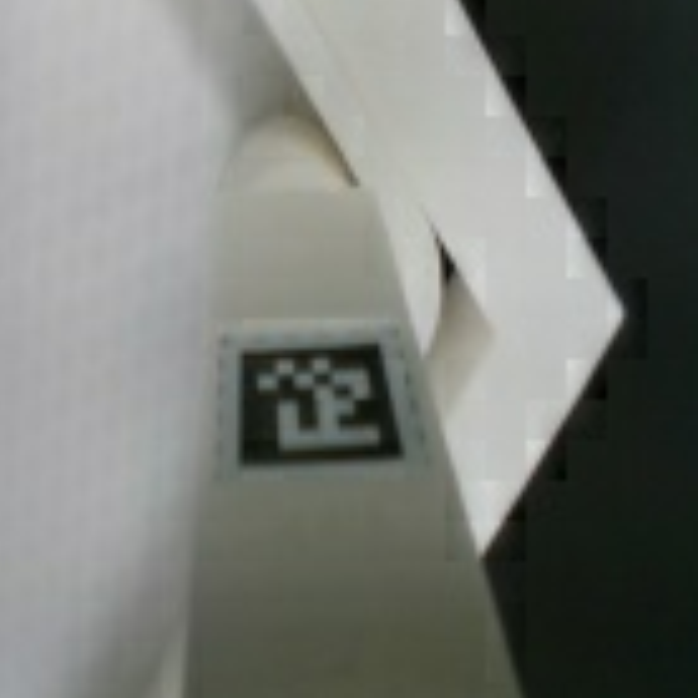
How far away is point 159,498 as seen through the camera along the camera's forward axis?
196 mm

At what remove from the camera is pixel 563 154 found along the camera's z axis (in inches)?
7.66

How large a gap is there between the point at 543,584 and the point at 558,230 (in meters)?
0.07

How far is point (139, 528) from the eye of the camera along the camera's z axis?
0.645 feet

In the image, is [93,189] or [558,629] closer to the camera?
[93,189]

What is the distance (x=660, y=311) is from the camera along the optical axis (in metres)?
0.21

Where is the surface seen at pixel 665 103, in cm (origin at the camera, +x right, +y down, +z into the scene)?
(7.4, -3.2, 19.6)

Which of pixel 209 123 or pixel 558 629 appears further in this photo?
pixel 558 629

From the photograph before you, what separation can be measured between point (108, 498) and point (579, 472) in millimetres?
121

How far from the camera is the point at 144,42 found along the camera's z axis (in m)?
0.17

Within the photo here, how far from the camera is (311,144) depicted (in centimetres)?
16.2

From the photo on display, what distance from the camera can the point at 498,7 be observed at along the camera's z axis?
185 millimetres

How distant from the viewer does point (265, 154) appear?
0.547 ft

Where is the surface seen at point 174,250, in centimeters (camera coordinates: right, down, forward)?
(-4.1, -1.3, 18.4)

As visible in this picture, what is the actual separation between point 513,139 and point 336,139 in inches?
1.38

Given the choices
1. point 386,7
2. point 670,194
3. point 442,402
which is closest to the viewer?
point 386,7

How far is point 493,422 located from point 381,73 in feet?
0.16

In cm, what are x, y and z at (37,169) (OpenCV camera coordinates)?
(-7.0, -2.3, 17.6)

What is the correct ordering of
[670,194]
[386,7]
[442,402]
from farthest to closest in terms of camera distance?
[670,194] > [442,402] > [386,7]

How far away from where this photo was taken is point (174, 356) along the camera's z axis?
19.0 centimetres

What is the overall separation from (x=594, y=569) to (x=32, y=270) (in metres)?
0.15

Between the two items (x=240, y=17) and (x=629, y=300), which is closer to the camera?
(x=240, y=17)

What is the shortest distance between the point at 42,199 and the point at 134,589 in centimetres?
6.0
